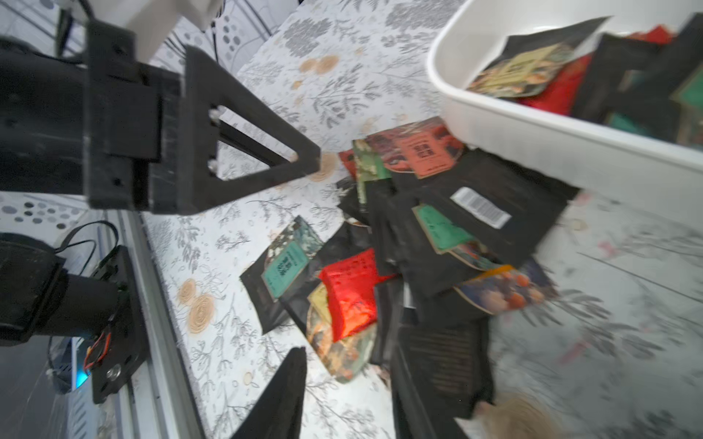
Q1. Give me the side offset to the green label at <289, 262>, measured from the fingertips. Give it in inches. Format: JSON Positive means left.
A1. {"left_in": 2.3}

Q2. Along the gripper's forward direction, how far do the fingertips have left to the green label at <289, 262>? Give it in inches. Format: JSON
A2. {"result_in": 5.3}

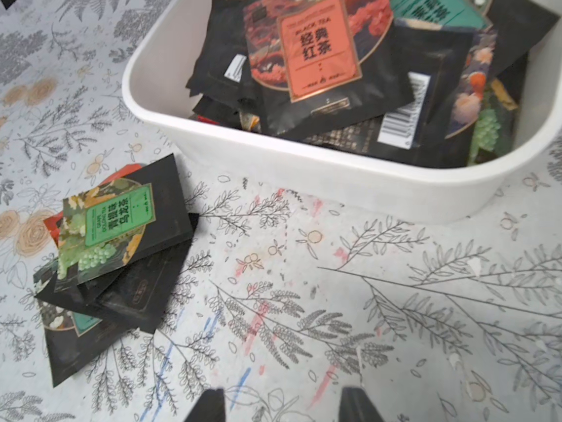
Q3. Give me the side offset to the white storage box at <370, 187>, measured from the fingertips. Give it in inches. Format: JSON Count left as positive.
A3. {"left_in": -1.6}

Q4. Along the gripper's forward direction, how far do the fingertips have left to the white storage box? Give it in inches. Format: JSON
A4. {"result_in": 3.5}

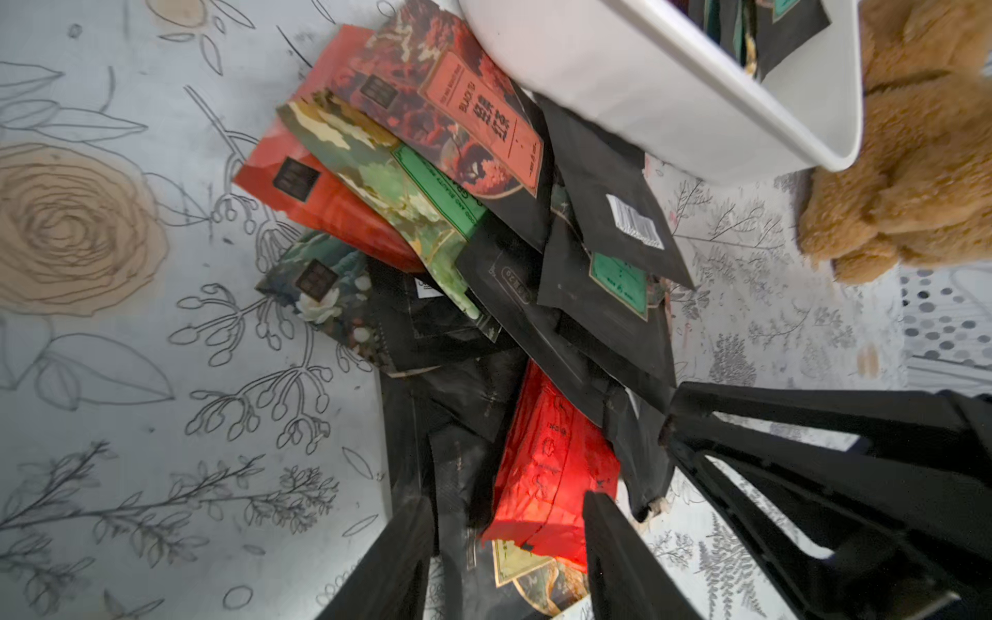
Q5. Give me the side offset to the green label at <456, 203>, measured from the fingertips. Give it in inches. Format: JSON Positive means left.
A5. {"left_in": 0.6}

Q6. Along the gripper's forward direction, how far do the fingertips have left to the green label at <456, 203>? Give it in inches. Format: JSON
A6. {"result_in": 2.1}

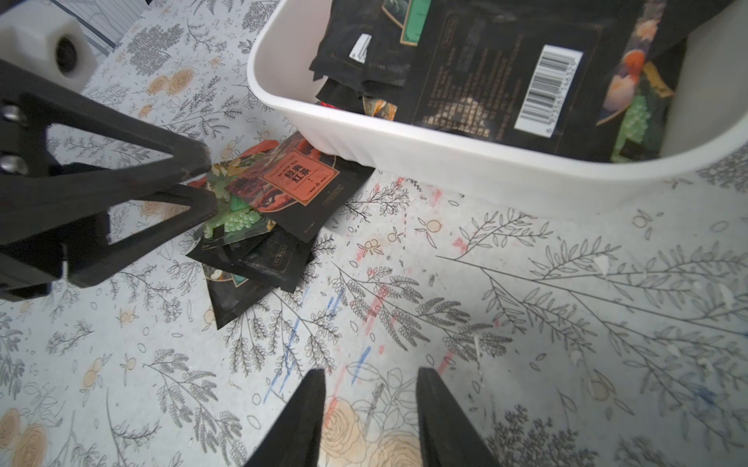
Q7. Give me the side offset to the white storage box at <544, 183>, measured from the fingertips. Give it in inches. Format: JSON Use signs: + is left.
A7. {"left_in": -2.8}

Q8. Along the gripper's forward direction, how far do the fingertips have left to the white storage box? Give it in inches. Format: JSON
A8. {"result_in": 1.7}

